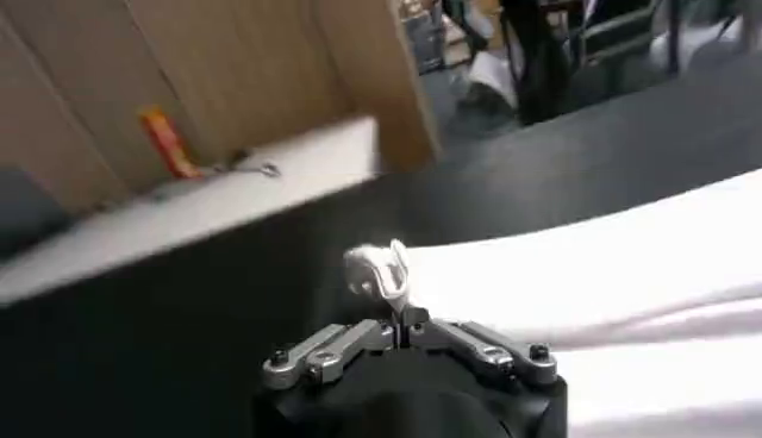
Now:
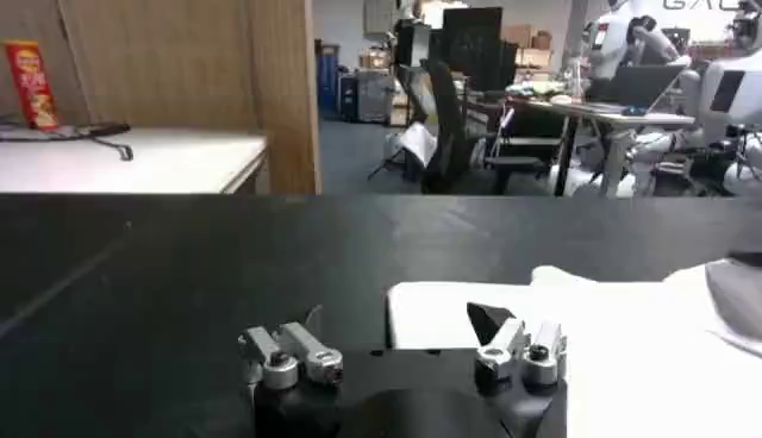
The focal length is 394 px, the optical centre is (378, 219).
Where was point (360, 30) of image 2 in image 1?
out of view
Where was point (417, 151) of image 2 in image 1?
[492, 81]
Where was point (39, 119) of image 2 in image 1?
[184, 169]
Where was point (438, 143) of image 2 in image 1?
[525, 61]
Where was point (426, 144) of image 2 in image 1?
[499, 70]
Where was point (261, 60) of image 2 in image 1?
[338, 43]
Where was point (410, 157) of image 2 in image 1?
[487, 90]
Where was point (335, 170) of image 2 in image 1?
hidden
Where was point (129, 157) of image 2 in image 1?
[276, 173]
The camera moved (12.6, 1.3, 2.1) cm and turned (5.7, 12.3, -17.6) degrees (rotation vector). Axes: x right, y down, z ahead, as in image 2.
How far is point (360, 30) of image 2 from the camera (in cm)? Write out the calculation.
Same point in image 1: out of view, so can't triangulate
Estimated depth ~ 649.0 cm
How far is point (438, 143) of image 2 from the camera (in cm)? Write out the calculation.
Same point in image 1: (525, 61)
Lens distortion: small
With the camera's turn undone = (525, 61) rotated by (-5.7, -12.3, 17.6) degrees = (464, 147)
Parallax in x = 464 - 438 = 26 px
Pixels from centre = 464 - 378 = 86 px
Depth = (focal length * move right - pixels from centre * move ahead) / parallax = (394 * 12.6 - 86 * 2.1) / 26 = (4964.4 - 180.6) / 26 = 4783.8 / 26 = 184.0 cm
